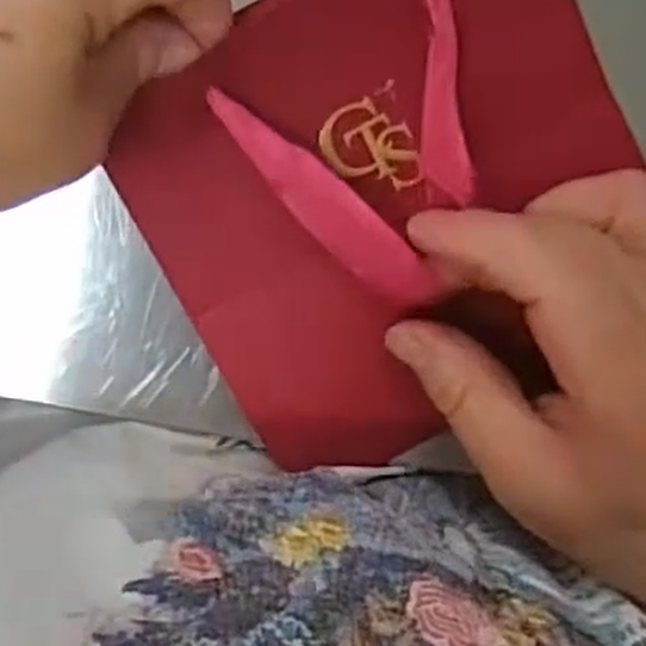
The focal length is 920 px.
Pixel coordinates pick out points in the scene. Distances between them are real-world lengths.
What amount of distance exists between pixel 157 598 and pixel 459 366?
103 millimetres

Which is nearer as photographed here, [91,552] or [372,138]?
[91,552]

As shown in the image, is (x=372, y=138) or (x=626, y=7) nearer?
(x=372, y=138)

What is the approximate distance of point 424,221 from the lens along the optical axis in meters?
0.239

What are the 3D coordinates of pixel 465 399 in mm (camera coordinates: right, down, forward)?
(38, 21, 258)

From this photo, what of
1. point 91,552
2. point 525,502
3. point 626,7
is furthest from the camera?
point 626,7

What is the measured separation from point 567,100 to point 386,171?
0.184ft

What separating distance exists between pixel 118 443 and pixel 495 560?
11.1cm

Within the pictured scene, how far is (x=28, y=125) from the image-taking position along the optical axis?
186 millimetres

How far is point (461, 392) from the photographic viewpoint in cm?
25.9

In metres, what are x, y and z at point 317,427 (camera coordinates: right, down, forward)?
(-0.002, 0.030, 0.276)

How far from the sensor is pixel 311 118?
26.1cm

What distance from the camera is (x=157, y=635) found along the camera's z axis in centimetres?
19.2

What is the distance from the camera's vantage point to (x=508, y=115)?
273 mm

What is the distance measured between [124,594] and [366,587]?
54mm

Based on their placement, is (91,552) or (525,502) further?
(525,502)

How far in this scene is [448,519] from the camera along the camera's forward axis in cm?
27.8

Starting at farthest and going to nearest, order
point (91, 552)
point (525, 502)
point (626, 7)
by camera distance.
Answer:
point (626, 7) > point (525, 502) > point (91, 552)

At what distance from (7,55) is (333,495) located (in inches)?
5.28

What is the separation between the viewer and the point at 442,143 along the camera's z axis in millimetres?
256

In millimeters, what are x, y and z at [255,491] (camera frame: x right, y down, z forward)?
(-18, 43, 238)

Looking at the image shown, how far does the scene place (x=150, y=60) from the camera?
0.750 feet

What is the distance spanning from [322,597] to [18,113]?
0.123m
